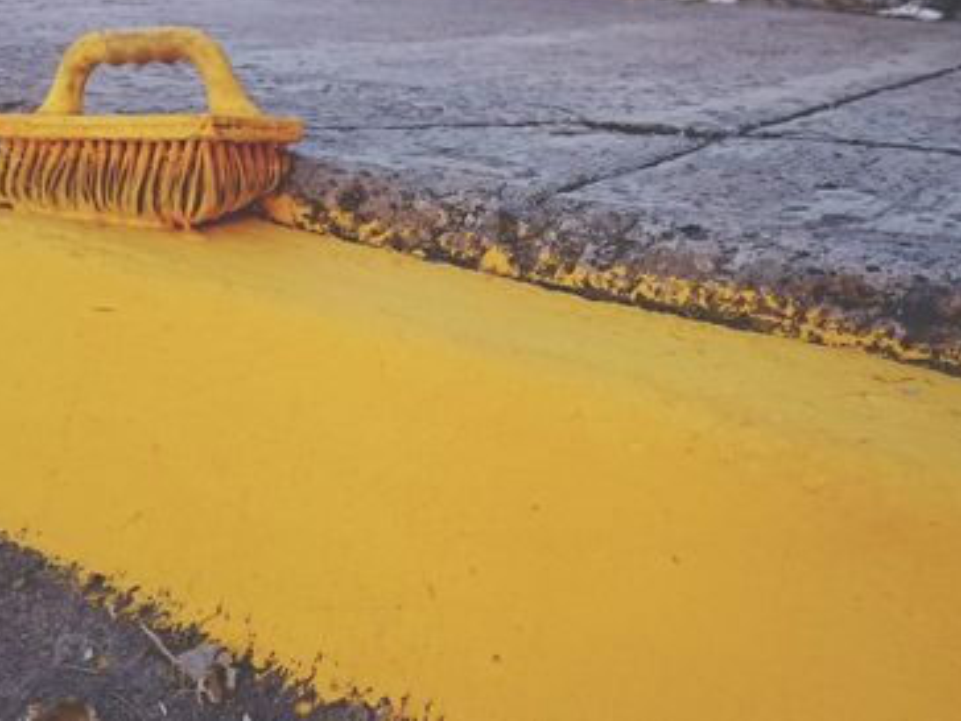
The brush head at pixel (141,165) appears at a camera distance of 100.6 cm.
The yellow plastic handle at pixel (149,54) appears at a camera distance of 102.2 cm.
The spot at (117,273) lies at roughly 97.9 cm from the camera.
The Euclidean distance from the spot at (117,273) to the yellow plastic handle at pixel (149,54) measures 13.6 cm.
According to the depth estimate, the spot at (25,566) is 103.1 cm from the camera.
